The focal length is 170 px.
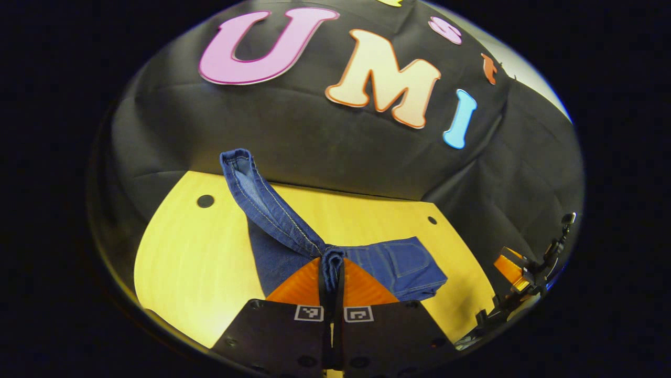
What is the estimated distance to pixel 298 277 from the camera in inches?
4.02

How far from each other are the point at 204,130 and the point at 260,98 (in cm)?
18.4

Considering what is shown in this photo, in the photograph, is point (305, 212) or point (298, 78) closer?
point (298, 78)

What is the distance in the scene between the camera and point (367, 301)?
76 mm

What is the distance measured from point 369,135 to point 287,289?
0.459 metres

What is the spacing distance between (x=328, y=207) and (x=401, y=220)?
283mm

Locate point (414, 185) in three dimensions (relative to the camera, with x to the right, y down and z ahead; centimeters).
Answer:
(33.3, -3.9, 65.5)

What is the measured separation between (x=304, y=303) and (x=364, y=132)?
457 millimetres

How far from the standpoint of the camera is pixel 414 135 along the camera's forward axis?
18.13 inches

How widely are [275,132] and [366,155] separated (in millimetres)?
278

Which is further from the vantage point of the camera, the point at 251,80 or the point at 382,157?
the point at 382,157

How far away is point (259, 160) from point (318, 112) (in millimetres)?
228

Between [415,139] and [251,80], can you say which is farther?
[415,139]

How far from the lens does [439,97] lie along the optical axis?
35.5 centimetres

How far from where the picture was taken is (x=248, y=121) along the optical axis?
341 mm

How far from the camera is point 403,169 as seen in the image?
571 mm

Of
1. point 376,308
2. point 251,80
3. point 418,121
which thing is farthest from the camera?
point 418,121

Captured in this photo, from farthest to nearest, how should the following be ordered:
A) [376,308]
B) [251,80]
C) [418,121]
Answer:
[418,121]
[251,80]
[376,308]

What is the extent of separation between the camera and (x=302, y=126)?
1.275 feet

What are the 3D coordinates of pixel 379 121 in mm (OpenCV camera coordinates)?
(120, -223, 412)

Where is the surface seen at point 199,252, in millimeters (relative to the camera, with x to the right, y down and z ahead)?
(-291, 145, 250)

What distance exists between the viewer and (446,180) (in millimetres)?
678

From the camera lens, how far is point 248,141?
38.5cm
